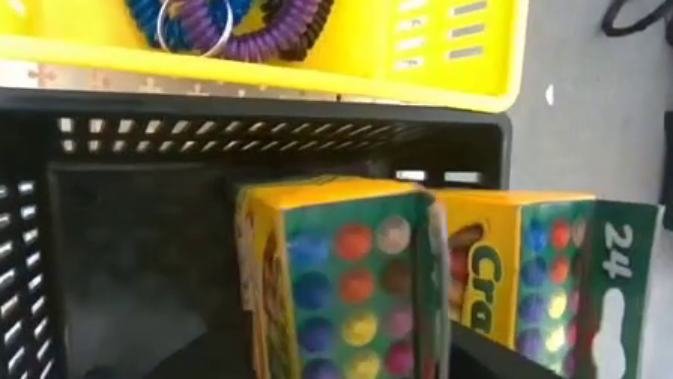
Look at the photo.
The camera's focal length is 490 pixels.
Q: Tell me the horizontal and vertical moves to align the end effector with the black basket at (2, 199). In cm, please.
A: left by 8.1 cm, then up by 2.6 cm
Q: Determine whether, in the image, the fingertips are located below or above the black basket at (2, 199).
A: below
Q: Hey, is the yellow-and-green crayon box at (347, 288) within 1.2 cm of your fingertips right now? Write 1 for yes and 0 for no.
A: 0
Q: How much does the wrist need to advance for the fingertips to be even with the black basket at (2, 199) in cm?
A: 1.5 cm
